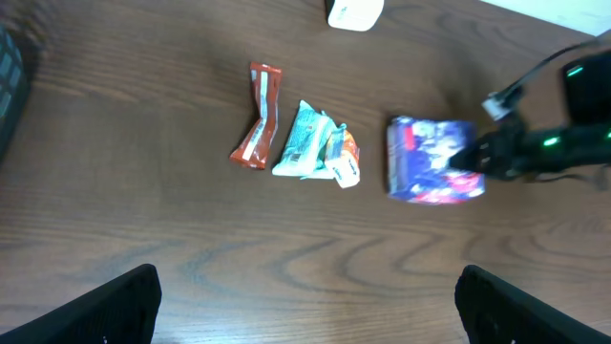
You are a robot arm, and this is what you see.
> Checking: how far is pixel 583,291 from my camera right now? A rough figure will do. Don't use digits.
Sixty-one centimetres.
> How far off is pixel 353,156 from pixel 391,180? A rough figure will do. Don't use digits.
Nine centimetres.
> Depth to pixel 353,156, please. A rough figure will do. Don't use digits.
Forty-four centimetres.
